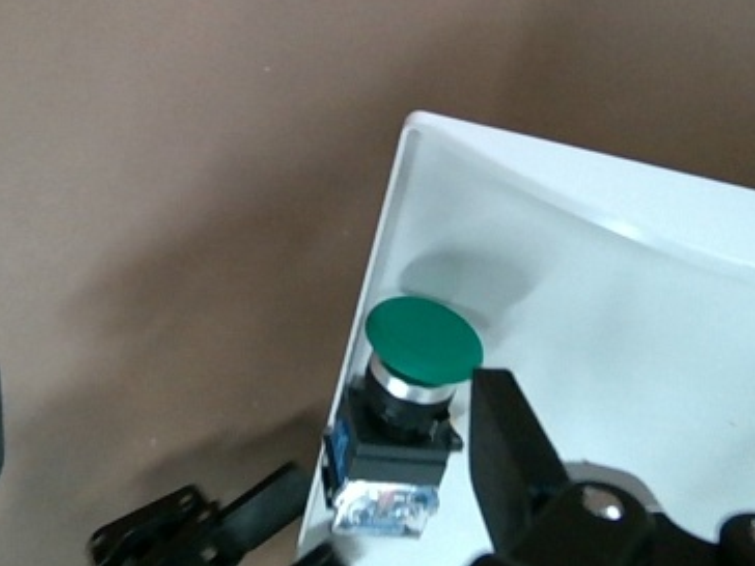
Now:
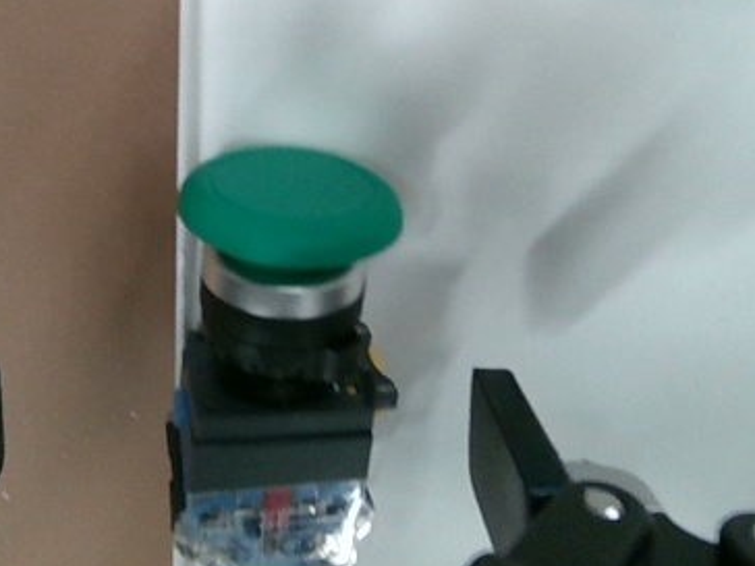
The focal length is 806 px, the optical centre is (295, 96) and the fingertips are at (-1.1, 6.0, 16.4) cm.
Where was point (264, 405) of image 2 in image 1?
[393, 441]
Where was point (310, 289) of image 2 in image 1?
[427, 389]
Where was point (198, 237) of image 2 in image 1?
[370, 344]
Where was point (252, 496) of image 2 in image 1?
[375, 486]
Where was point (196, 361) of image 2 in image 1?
[356, 408]
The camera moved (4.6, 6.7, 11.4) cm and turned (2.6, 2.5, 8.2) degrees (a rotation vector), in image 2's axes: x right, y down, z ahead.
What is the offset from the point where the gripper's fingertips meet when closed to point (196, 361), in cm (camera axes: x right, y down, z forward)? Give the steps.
In image 1: (356, 408)
Lens distortion: small
With the camera's turn undone = (356, 408) rotated by (-2.6, -2.5, -8.2) degrees = (369, 440)
Disparity in x = 369 - 196 = 173 px
Pixels from centre = 369 - 295 = 74 px
Depth = (focal length · move right - pixels from centre · move ahead) / disparity = (806 · 4.6 - 74 · 11.4) / 173 = (3707.6 - 843.6) / 173 = 2864 / 173 = 16.6 cm
Right of the camera = (x - centre x) · depth / focal length = (196 - 295) · 16.6 / 806 = -2.0 cm
Down from the camera = (y - centre y) · depth / focal length = (361 - 96) · 16.6 / 806 = 5.5 cm
From the fingertips = (right, down, depth) - fingertips = (-2.0, 5.5, 16.6) - (-1.1, 6.0, 16.4) = (-0.9, -0.5, 0.2) cm
Between the fingers? yes
